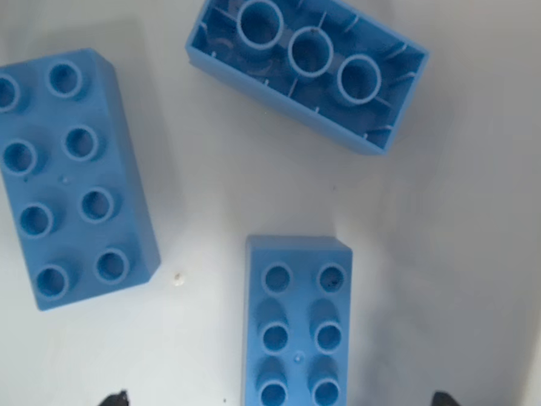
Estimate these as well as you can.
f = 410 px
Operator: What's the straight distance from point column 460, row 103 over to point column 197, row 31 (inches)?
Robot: 3.1 in
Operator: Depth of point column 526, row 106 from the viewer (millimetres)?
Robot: 95 mm
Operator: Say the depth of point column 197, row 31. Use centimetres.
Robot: 11.0 cm
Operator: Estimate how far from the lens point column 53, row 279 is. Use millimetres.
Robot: 117 mm
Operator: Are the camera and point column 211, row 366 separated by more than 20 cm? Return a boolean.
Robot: false
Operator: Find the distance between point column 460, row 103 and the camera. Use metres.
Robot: 0.120 m
